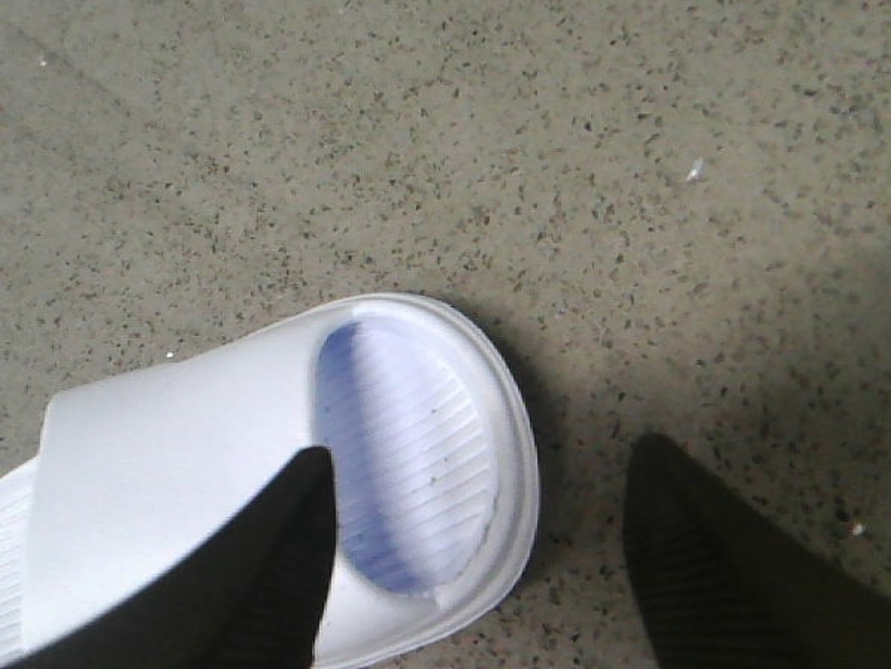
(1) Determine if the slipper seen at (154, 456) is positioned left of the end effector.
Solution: yes
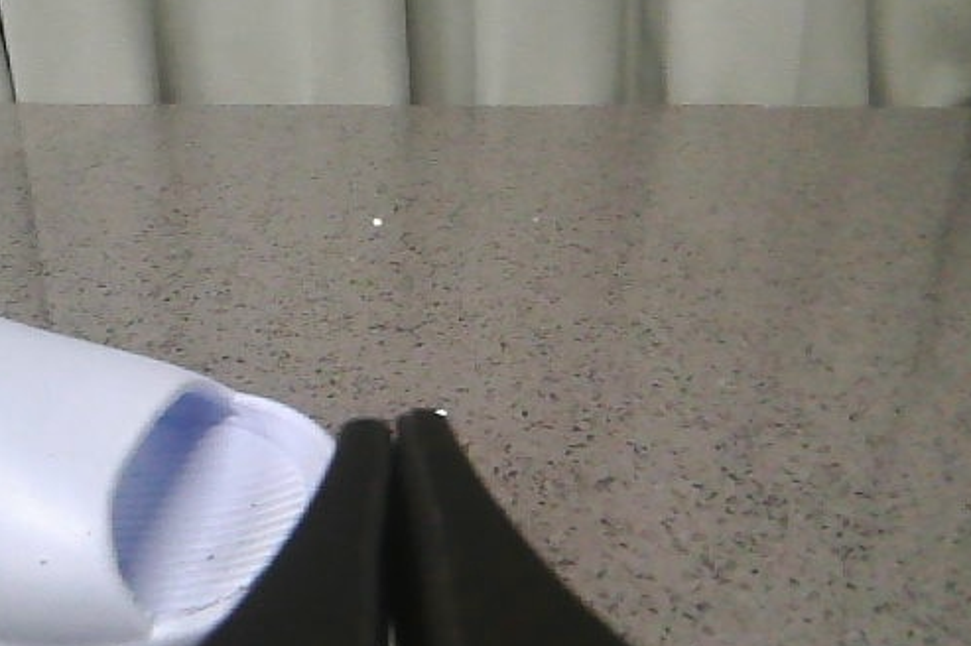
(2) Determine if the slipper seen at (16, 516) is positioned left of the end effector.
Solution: yes
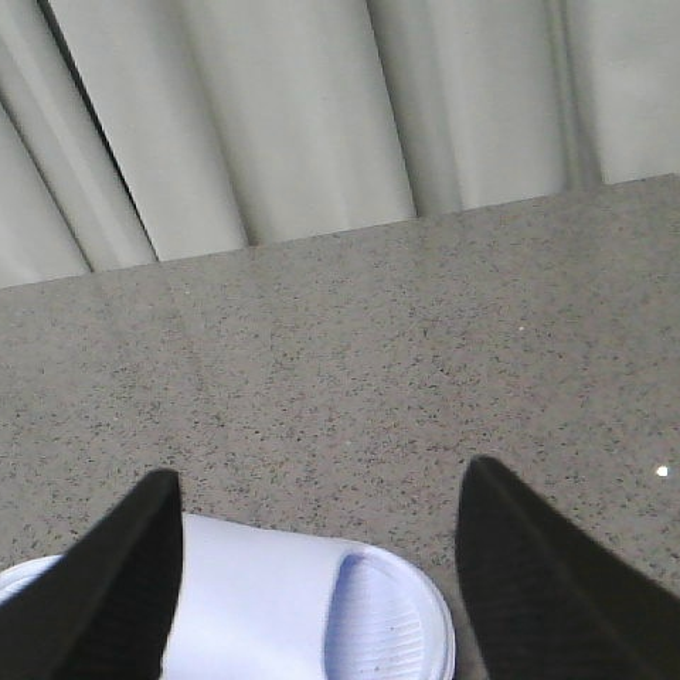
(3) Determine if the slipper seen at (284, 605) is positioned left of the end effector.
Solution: yes
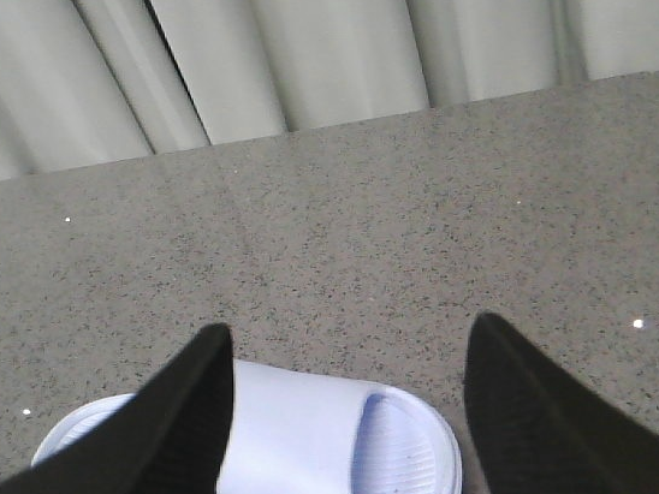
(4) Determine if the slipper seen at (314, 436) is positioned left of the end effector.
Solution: yes
